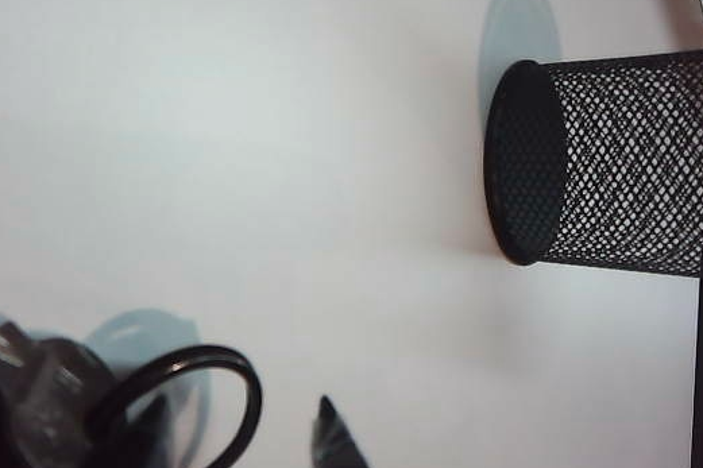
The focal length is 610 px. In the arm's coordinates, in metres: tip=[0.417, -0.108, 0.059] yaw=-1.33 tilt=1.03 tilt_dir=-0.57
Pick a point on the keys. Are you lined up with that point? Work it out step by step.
Keys: pixel (29, 410)
Going straight down, the gripper lands at: (166, 400)
Offset right in the picture ≈ -0.021 m
Offset up in the picture ≈ 0.001 m
Picture right, in the arm's axes = (cos(yaw), sin(yaw)) = (cos(-1.33), sin(-1.33)) = (0.238, -0.971)
Picture up, in the arm's axes = (-sin(yaw), cos(yaw)) = (0.971, 0.238)
Move = offset right × picture right + offset up × picture up = -0.021 × (0.238, -0.971) + 0.001 × (0.971, 0.238) = (-0.004, 0.021) m
Goal = tip + move = (0.417, -0.108) + (-0.004, 0.021) = (0.413, -0.087) m
Distance to move = √((-0.004)² + 0.021²) = 0.021 m
Lined up (within 0.02 m)? 0.021 ≥ 0.02, so no
